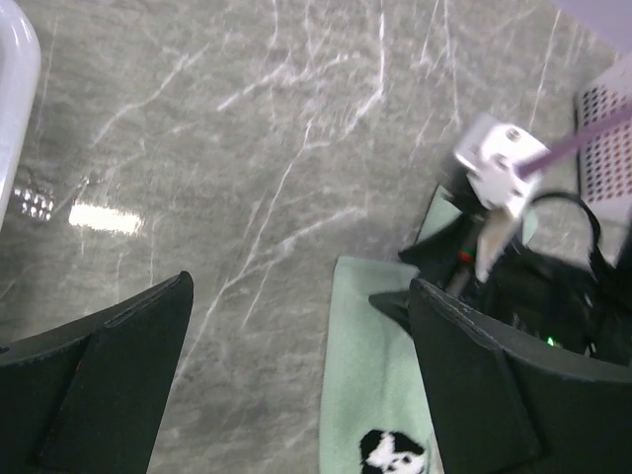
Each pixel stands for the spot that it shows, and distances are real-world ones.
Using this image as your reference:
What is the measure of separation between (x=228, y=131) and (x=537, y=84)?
1.503ft

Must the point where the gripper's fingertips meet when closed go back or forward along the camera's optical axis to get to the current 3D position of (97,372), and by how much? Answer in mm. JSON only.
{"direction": "back", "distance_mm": 63}

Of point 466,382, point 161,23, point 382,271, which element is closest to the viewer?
point 466,382

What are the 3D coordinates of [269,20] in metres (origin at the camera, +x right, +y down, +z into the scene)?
(-0.042, -0.204, 0.357)

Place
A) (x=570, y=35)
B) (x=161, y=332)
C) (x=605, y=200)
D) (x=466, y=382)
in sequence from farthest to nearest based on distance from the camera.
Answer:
(x=570, y=35), (x=605, y=200), (x=161, y=332), (x=466, y=382)

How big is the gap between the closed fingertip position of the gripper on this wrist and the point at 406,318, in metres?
0.17

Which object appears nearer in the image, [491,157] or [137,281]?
[491,157]

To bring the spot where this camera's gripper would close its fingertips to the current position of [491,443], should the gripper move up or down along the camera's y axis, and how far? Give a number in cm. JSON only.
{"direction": "down", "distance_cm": 2.5}

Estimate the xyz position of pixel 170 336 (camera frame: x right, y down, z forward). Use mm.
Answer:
(-48, 32, 128)

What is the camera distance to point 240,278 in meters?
0.32

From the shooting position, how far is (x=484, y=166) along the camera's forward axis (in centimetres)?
22.2

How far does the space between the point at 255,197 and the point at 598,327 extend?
0.26m

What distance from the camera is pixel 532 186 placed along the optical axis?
0.699ft

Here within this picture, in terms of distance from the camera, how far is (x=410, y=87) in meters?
0.43

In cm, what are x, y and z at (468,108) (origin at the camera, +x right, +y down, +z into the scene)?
(18.8, -16.1, 47.0)

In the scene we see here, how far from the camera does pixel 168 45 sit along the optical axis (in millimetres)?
314

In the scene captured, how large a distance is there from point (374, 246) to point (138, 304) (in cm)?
30.0

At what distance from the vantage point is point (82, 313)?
27.1 cm

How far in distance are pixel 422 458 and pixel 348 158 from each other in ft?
1.02

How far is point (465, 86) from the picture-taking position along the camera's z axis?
47.0 centimetres

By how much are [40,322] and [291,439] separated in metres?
0.21

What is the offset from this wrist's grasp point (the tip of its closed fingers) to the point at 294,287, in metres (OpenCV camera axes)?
(-0.012, 0.025, 0.196)

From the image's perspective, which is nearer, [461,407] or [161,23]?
[461,407]

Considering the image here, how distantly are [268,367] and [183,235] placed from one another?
131 millimetres

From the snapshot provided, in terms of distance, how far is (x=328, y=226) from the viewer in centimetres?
36.6

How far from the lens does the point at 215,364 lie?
309 millimetres

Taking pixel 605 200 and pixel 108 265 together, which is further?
pixel 605 200
